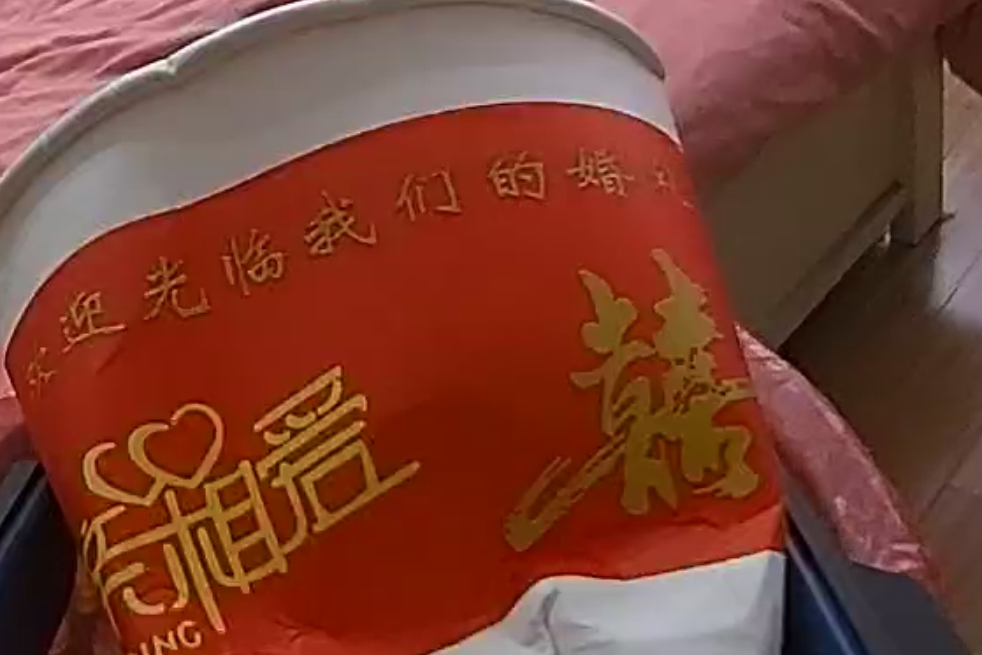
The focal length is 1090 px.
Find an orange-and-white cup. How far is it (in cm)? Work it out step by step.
Pixel: (359, 311)
Endpoints: (72, 523), (726, 305)
Apparent size = √((726 − 72)² + (523 − 305)²) = 689 px
Real size ≈ 6.5 cm
Depth = focal length × real size ÷ apparent size = 1090 × 6.5 ÷ 689 = 10.3 cm
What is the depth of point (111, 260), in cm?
10.3
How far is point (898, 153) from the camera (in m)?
1.090
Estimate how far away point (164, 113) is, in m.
0.107
